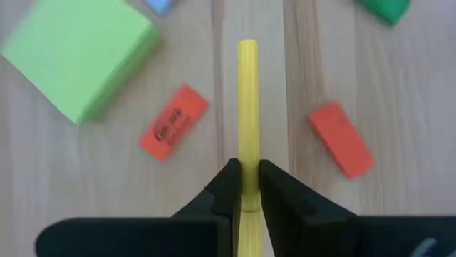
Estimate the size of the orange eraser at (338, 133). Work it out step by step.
Physical span ≈ 4.9 cm
Endpoints: (321, 107), (363, 172)
Span in pixels = √((363 − 321)² + (172 − 107)²) = 77 px
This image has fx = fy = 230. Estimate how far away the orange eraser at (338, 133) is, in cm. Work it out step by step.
Depth = focal length × physical span / span in pixels = 230 × 4.9 / 77 = 14.6 cm
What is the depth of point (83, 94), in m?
0.134
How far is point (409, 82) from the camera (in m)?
0.149
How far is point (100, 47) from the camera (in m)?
0.133
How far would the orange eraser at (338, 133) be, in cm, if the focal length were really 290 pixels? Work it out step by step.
Depth = focal length × physical span / span in pixels = 290 × 4.9 / 77 = 18.5 cm
